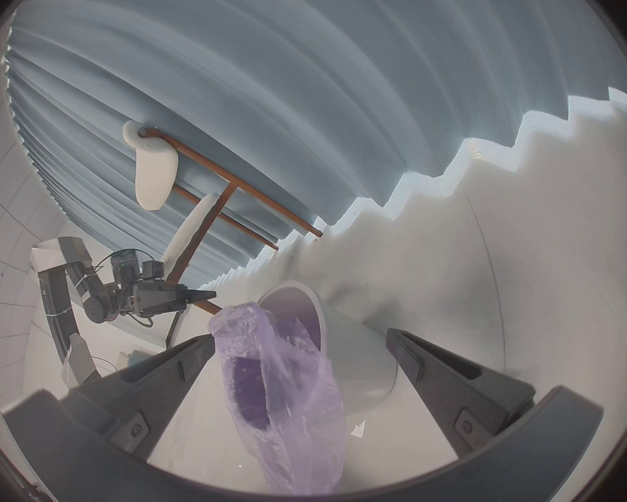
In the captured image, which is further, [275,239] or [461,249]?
[275,239]

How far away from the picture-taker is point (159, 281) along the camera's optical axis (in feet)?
0.862

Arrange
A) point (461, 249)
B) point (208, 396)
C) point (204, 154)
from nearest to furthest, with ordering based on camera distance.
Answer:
point (461, 249) < point (204, 154) < point (208, 396)

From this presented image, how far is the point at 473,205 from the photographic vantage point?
33.7 centimetres

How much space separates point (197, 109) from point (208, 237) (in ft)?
2.413

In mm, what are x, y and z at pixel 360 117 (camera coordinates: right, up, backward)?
(117, 322, -391)

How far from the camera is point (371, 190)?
0.498m

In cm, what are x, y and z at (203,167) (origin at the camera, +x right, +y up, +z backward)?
(-42.3, 32.3, -61.6)

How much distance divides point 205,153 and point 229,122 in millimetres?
155

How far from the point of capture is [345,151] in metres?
0.419

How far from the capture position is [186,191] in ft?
2.312

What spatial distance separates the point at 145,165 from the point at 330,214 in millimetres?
757

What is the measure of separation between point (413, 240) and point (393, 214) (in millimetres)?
119

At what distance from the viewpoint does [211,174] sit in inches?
25.22

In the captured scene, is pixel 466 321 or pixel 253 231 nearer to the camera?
pixel 466 321

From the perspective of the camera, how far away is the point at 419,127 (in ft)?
1.045

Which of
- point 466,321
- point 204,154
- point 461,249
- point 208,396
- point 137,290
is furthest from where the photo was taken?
point 208,396

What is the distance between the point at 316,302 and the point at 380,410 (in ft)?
0.928

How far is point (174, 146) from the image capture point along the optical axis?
44.0cm

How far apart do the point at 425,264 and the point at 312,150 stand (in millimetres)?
419

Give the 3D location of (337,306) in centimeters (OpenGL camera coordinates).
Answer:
(6.7, -15.4, -50.8)

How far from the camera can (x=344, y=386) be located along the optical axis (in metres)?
0.204

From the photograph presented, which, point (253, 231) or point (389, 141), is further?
point (253, 231)
